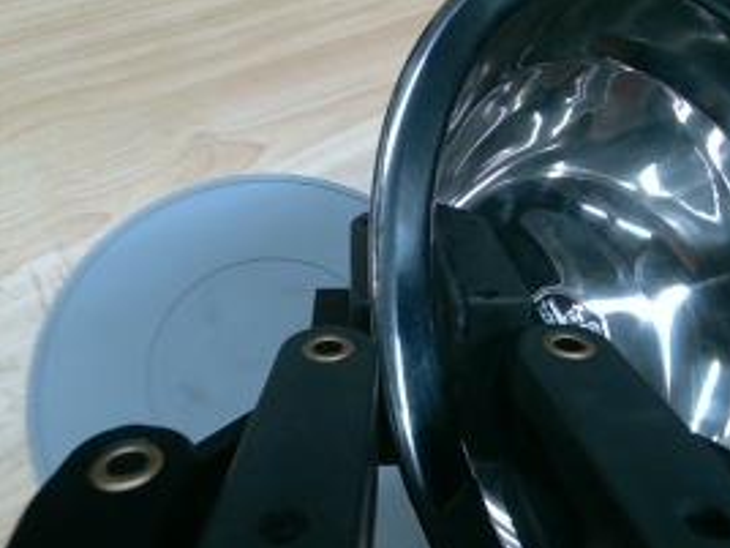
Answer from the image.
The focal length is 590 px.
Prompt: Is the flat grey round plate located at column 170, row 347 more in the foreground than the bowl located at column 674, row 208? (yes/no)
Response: no

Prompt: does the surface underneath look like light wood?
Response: yes, it has a pale wood grain look.

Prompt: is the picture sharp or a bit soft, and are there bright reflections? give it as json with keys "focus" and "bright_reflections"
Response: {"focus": "a bit soft", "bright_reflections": true}

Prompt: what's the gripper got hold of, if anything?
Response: the rim of a shiny metal bowl

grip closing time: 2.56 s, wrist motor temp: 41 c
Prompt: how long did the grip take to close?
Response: 2.56 s

